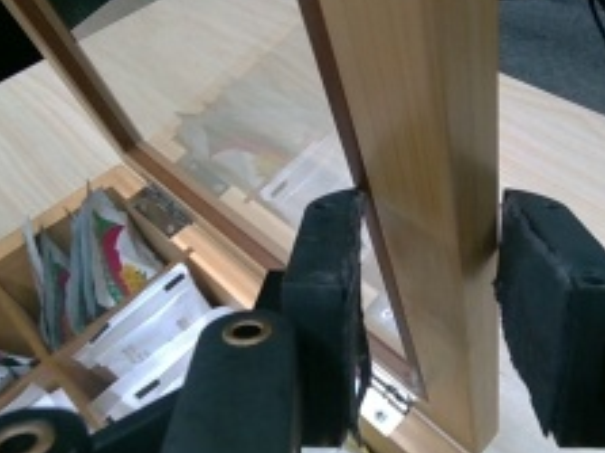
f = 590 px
Which one's nearer, the spot at pixel column 554, row 408 or the spot at pixel column 562, row 69? Tell me briefly. The spot at pixel column 554, row 408.
Which one's nearer, the spot at pixel column 467, row 155 or the spot at pixel column 120, row 324? Tell me briefly. The spot at pixel column 467, row 155.
Which one's nearer, the spot at pixel column 546, row 4 or the spot at pixel column 9, row 364? Tell me briefly. The spot at pixel column 9, row 364.
